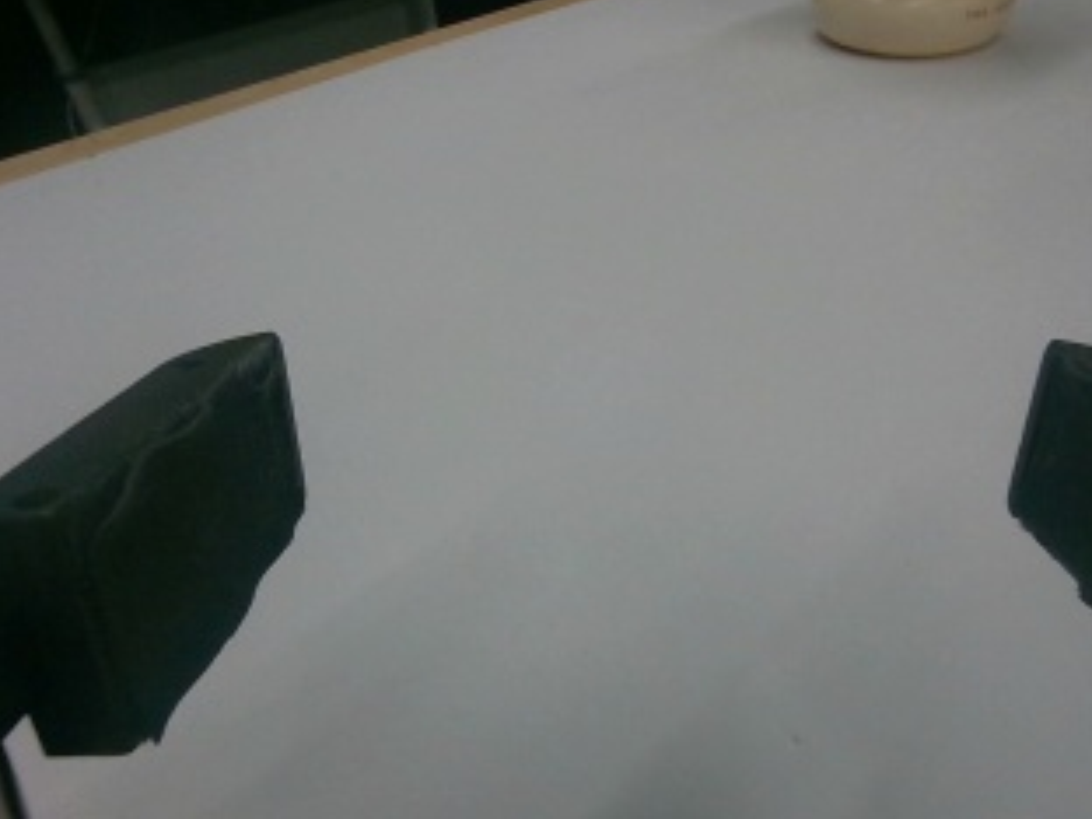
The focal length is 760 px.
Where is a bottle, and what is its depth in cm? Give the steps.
Location: (904, 19)
Edge pixels: (817, 17), (1006, 17)
Size in the image = 1006 - 817 = 189 px
Actual size ~ 9.4 cm
Distance = focal length * actual size / size in the image = 760 * 9.4 / 189 = 37.8 cm
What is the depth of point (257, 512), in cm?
8.0
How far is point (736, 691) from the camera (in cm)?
14.2
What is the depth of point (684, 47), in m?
0.436
